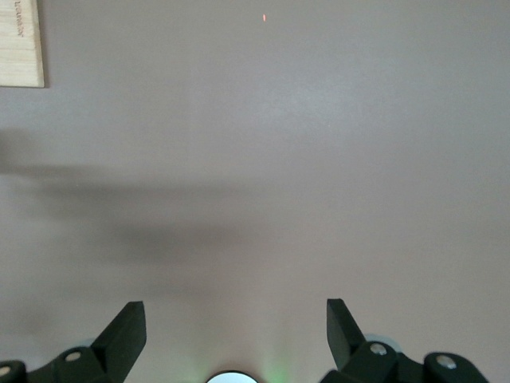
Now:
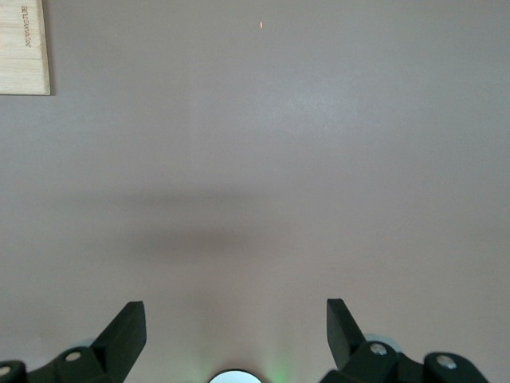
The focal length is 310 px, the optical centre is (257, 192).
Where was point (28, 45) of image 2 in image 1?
[20, 34]
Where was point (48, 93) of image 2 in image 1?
[41, 86]
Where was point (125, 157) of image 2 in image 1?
[121, 153]
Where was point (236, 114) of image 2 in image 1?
[237, 110]
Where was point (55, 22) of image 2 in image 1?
[49, 11]
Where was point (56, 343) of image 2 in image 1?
[50, 342]
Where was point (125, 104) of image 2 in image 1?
[122, 98]
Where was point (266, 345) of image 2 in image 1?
[264, 347]
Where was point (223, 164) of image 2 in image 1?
[223, 162]
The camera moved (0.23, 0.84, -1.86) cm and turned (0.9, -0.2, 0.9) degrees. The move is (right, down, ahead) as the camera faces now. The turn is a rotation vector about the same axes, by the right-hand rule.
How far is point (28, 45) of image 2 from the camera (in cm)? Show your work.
In image 1: (20, 34)
Lens distortion: small
With the camera's turn undone = (20, 34) rotated by (-0.9, 0.2, -0.9) degrees = (21, 44)
Shift in x = 21 - 28 = -7 px, too small to triangulate
Estimated depth: about 58.0 cm
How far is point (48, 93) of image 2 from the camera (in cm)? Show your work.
In image 1: (41, 86)
Lens distortion: small
With the camera's turn undone = (41, 86) rotated by (-0.9, 0.2, -0.9) degrees = (42, 95)
Shift in x = 42 - 48 = -6 px, too small to triangulate
Estimated depth: about 60.1 cm
